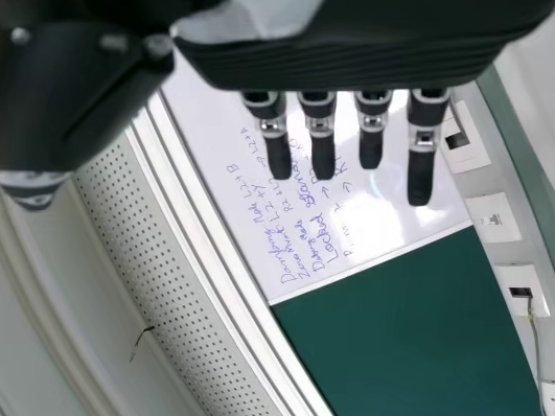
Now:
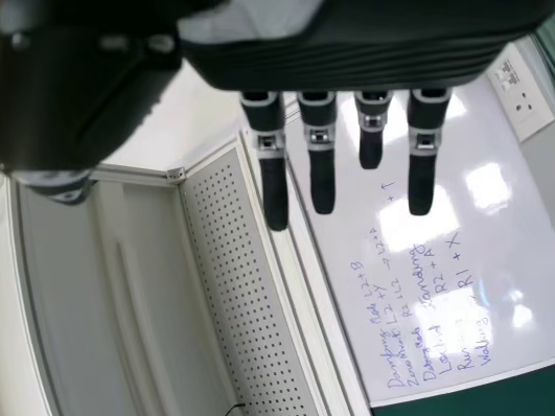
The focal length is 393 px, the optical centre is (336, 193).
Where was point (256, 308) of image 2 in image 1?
[144, 229]
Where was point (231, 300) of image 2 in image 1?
[119, 225]
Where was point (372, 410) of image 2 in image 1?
[271, 308]
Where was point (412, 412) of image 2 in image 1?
[309, 303]
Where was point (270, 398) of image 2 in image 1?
[175, 316]
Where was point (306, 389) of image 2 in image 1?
[207, 301]
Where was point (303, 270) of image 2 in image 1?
[182, 181]
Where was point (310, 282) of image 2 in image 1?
[191, 193]
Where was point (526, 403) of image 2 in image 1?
[414, 281]
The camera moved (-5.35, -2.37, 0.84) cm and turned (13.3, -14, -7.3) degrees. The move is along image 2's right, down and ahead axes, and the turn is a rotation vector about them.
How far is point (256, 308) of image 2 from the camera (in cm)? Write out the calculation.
Same point in image 1: (144, 229)
Lens distortion: too large to triangulate
Estimated depth ≈ 75.7 cm
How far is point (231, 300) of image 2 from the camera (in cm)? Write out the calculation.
Same point in image 1: (119, 225)
Lens distortion: too large to triangulate
Estimated depth ≈ 78.6 cm
